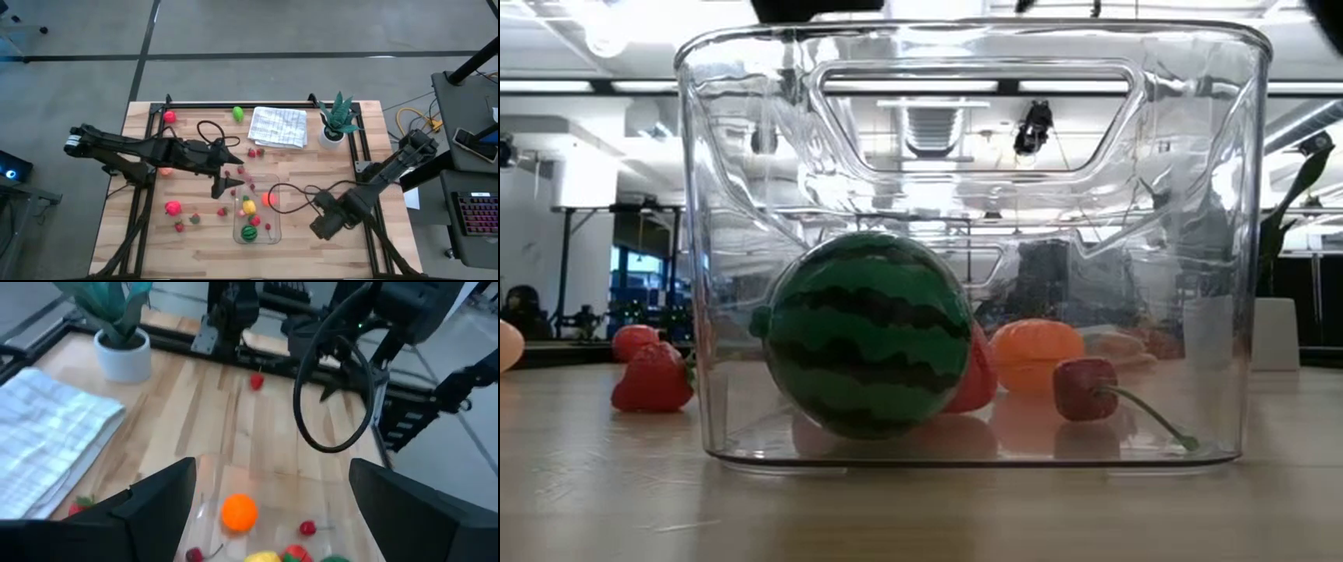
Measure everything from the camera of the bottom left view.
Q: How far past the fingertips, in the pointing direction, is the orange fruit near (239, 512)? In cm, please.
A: 19.0 centimetres
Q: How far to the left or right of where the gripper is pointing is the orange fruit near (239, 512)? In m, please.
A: Left 0.027 metres
